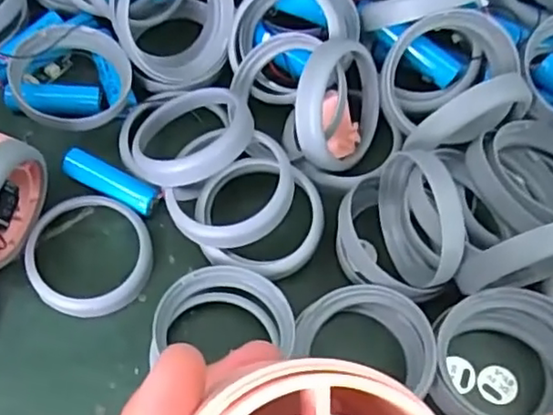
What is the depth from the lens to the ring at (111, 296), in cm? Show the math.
Opposite edges: (23, 256), (153, 256)
True span across the view ≈ 6.0 cm
Apparent span = 153 - 23 = 130 px
Focal length ≈ 630 px
Distance from the camera = focal length × true span / apparent span = 630 × 6.0 / 130 = 29.1 cm
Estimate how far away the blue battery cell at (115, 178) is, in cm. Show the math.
Opposite edges: (63, 157), (154, 205)
True span across the view ≈ 5.0 cm
Apparent span = √((154 - 63)² + (205 - 157)²) = 103 px
Distance from the camera = focal length × true span / apparent span = 630 × 5.0 / 103 = 30.6 cm
